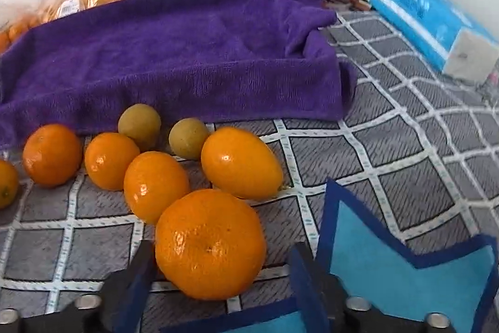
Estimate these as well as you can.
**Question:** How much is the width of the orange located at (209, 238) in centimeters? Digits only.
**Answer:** 4

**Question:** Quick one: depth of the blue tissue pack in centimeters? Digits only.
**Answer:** 17

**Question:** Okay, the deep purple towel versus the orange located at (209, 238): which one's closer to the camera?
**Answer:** orange

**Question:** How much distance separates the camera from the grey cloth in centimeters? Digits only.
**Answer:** 13

